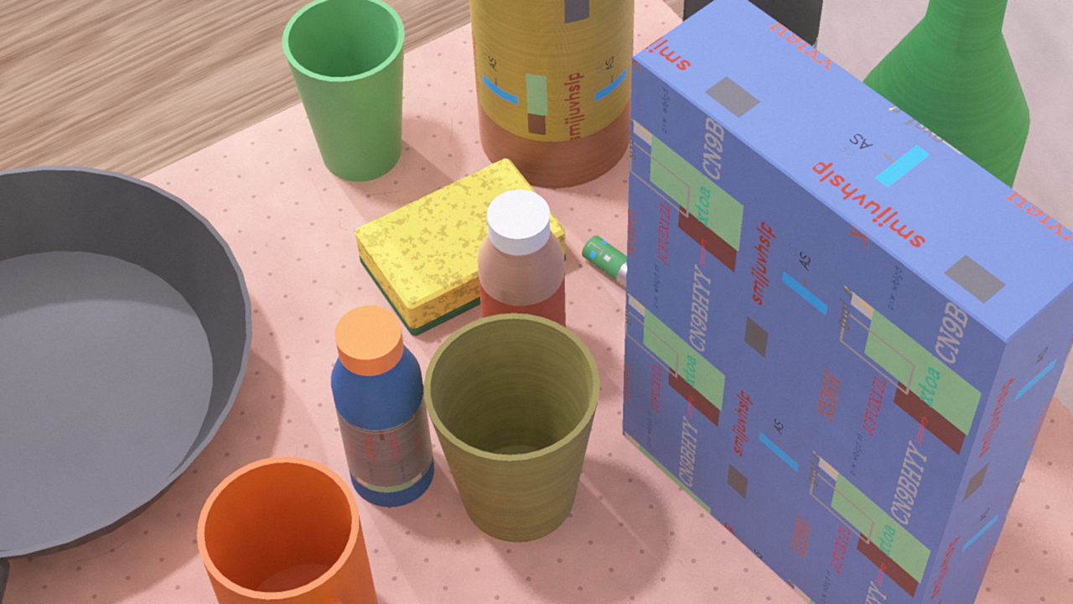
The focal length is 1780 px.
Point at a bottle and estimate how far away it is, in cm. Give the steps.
Position in the image: (381, 408)
Endpoints: (337, 414), (423, 397)
Apparent size = √((423 - 337)² + (414 - 397)²) = 88 px
Physical size ≈ 4.1 cm
Distance from the camera = focal length · physical size / apparent size = 1780 · 4.1 / 88 = 82.9 cm
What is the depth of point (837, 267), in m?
0.657
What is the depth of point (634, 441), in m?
0.899
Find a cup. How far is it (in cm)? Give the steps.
Position in the image: (514, 412)
Endpoints: (444, 453), (599, 394)
Apparent size = √((599 - 444)² + (453 - 394)²) = 166 px
Physical size ≈ 7.5 cm
Distance from the camera = focal length · physical size / apparent size = 1780 · 7.5 / 166 = 80.4 cm
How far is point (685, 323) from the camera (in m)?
0.779
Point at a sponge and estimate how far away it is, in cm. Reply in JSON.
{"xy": [438, 247], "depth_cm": 94.6}
